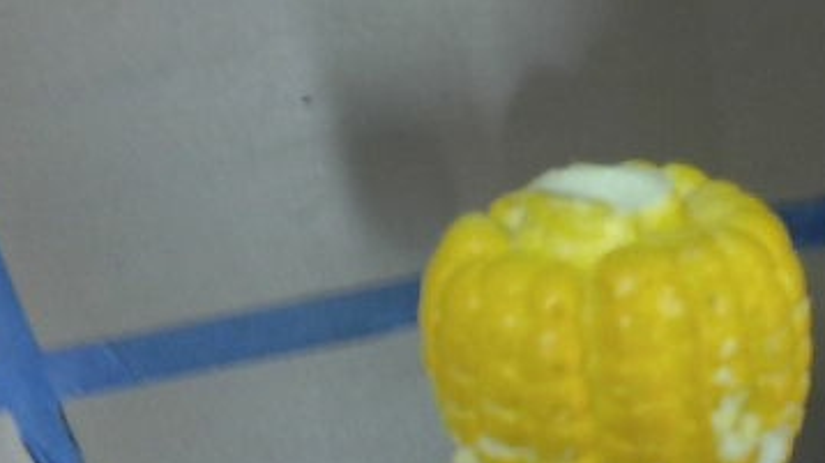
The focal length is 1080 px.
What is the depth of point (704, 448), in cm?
13.1
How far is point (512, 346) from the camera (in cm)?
12.9
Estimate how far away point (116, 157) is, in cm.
19.3
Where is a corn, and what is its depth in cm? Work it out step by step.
Location: (616, 314)
Edge pixels: (448, 428), (798, 428)
Size in the image = 798 - 448 = 350 px
True size ~ 4.5 cm
Distance = focal length * true size / size in the image = 1080 * 4.5 / 350 = 13.9 cm
